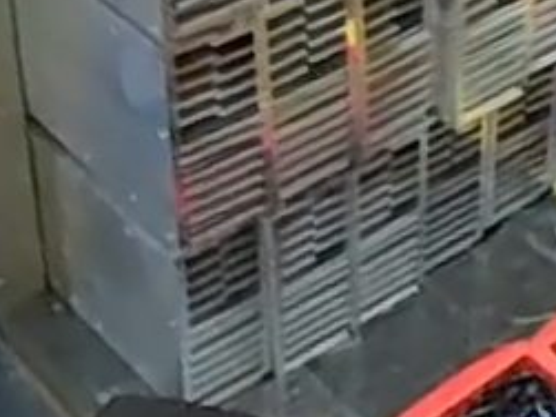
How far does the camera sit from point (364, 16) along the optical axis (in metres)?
0.62

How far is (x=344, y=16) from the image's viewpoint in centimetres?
61.0

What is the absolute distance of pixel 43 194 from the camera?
2.360 feet

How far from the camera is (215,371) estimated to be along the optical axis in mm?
682

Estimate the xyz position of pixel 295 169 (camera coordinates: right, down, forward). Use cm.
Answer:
(0.8, -1.7, 63.9)

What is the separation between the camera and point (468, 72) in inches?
26.48

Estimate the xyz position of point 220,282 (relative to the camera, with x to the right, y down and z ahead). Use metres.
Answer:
(-0.026, 0.033, 0.650)

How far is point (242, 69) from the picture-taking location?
0.58 m

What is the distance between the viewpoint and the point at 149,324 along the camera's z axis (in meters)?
0.68

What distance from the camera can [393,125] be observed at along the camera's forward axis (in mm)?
676

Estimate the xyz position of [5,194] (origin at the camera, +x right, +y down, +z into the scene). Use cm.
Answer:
(-13.3, -0.7, 70.9)

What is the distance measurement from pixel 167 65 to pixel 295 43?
0.219ft

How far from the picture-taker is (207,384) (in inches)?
26.96

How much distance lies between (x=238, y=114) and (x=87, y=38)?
0.07 m
